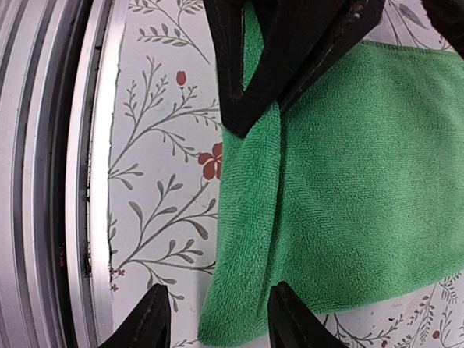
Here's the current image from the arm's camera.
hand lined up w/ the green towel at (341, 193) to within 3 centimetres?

no

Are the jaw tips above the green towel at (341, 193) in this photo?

no

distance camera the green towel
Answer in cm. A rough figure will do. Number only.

12

